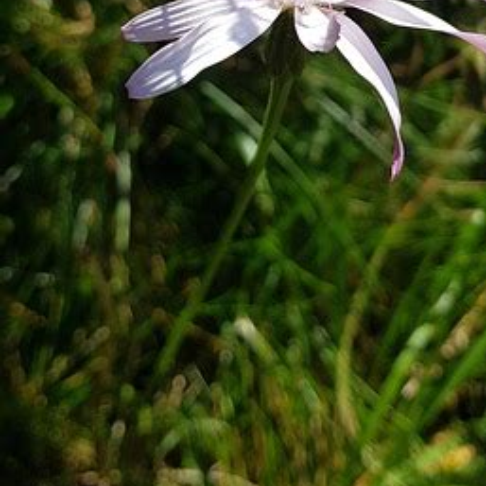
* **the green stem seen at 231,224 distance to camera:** 20.2 centimeters
